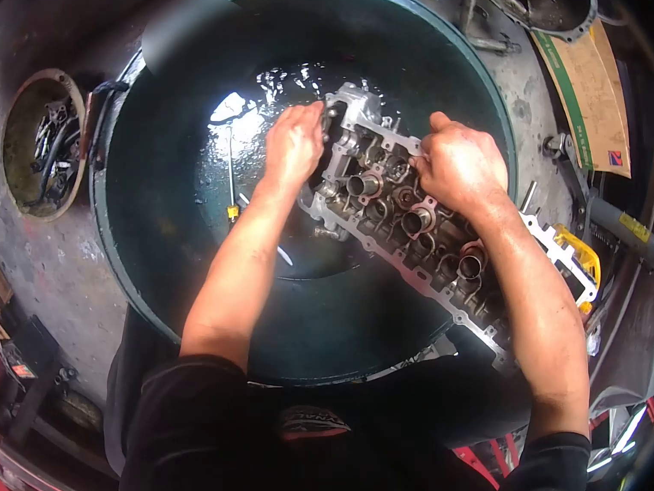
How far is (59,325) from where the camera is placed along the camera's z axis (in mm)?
527

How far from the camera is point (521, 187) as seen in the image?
64.3 cm

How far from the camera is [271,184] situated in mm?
344

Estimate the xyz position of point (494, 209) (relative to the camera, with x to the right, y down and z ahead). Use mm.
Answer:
(169, -35, 224)

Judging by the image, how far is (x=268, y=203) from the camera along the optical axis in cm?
32.8

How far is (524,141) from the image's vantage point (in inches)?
22.44

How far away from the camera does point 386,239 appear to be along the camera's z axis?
390 mm

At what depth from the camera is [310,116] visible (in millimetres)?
326

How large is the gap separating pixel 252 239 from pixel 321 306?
26.1cm

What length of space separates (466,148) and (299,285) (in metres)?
0.464

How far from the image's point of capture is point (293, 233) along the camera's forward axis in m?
0.549

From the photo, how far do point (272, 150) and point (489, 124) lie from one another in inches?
12.64

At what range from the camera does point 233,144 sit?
1.463 ft

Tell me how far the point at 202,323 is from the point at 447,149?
1.056 feet

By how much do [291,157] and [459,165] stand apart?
0.208 metres

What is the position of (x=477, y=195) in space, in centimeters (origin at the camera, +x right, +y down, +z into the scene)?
(15.3, -5.0, 23.3)

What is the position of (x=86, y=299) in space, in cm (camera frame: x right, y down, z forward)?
(-71.1, 16.2, 53.0)
